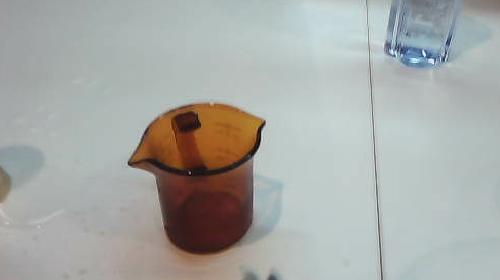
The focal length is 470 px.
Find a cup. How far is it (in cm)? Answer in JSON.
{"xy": [203, 176], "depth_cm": 21.6}
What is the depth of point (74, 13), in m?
0.48
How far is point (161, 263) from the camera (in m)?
0.25
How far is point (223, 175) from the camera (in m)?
0.22
